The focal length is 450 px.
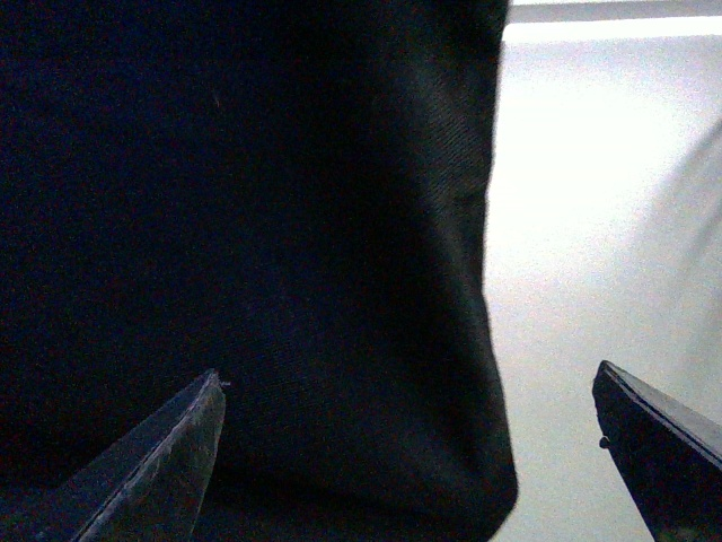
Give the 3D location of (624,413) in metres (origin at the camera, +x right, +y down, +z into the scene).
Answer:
(0.054, 0.028, 0.091)

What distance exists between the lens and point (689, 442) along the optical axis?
7.4 centimetres

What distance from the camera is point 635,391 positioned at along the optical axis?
0.289 ft

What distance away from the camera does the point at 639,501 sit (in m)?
0.086

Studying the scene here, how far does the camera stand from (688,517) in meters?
0.076

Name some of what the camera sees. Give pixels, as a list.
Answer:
- pale floor (609, 226)

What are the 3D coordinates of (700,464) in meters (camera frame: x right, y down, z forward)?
(0.055, 0.031, 0.073)

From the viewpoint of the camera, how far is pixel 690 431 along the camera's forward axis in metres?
0.075

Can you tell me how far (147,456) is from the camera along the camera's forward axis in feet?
0.240

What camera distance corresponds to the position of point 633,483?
0.088 meters

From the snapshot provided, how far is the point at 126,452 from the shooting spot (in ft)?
0.243
